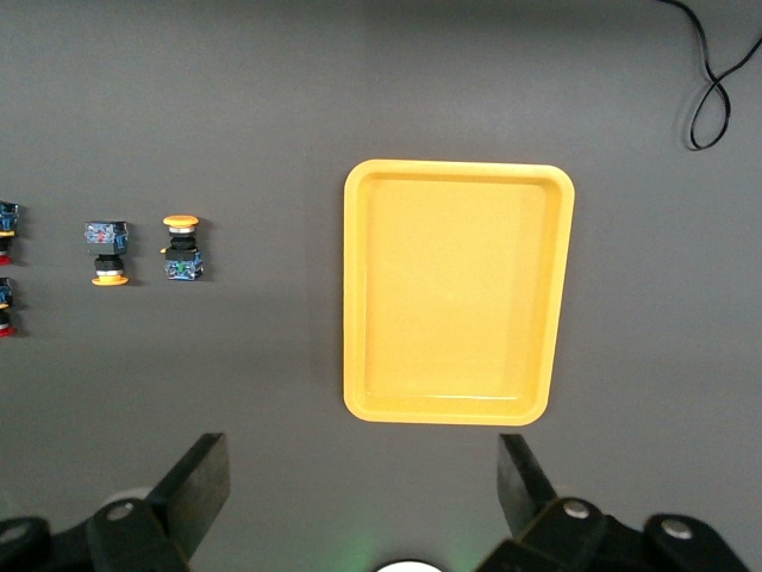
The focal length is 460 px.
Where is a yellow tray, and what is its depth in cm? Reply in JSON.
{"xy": [456, 247], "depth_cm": 57.1}
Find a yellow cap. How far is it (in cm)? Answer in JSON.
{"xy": [179, 221], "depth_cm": 55.2}
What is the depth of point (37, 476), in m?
0.676
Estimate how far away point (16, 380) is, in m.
0.637
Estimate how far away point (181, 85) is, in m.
0.534
